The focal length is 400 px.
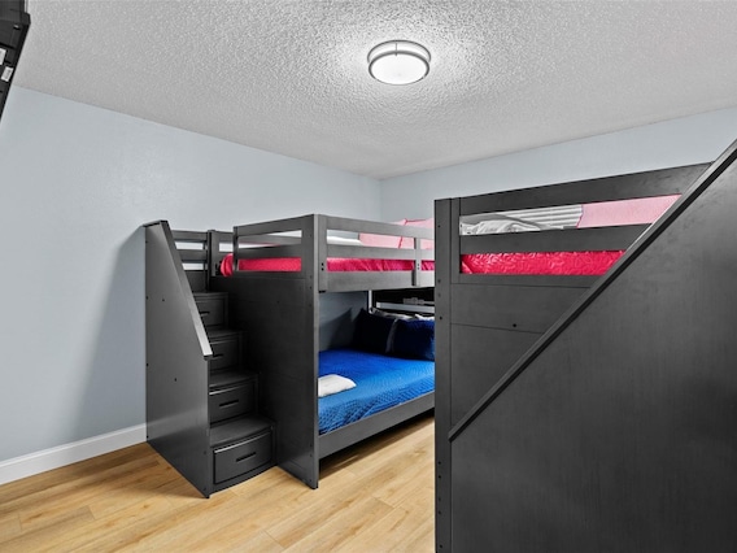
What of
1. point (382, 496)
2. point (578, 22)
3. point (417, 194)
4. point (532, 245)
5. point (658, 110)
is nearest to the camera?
point (532, 245)

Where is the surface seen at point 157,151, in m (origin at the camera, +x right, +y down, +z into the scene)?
(-1.62, -0.96, 3.12)

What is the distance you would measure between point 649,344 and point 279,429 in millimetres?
2253

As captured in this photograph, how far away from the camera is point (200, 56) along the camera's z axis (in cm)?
214

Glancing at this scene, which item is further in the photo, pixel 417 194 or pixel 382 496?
pixel 417 194

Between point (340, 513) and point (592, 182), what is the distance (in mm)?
1947

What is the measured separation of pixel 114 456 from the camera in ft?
9.21

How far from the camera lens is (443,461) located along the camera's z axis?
1.65 metres

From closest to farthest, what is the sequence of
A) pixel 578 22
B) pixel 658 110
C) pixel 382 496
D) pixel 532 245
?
pixel 532 245 < pixel 578 22 < pixel 382 496 < pixel 658 110

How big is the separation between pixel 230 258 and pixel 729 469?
9.96 feet

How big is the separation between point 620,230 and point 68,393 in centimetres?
333

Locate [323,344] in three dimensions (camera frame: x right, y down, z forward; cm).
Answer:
(-46, 71, 414)

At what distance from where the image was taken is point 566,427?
102 centimetres

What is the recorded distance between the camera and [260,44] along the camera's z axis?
6.61 ft

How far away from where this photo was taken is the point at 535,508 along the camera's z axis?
1088 mm

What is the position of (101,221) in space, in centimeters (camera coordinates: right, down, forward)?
(-186, -39, 286)

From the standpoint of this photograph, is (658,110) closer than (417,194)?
Yes

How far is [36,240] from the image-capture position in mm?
2606

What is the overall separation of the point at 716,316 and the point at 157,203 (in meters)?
3.37

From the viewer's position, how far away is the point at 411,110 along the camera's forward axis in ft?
9.29

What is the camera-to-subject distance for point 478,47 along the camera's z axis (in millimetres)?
2002

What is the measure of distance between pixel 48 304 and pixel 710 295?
3354mm
